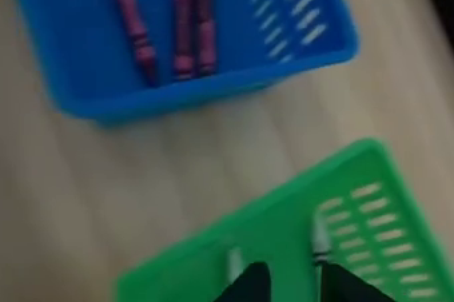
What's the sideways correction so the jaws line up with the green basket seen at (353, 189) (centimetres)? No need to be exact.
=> right by 3 centimetres
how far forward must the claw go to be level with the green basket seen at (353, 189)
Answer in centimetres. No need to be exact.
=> 8 centimetres
